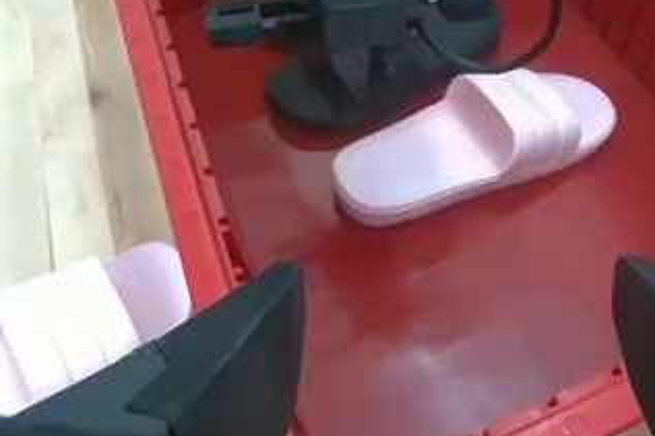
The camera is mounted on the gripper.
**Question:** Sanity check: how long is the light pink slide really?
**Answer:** 25.0 centimeters

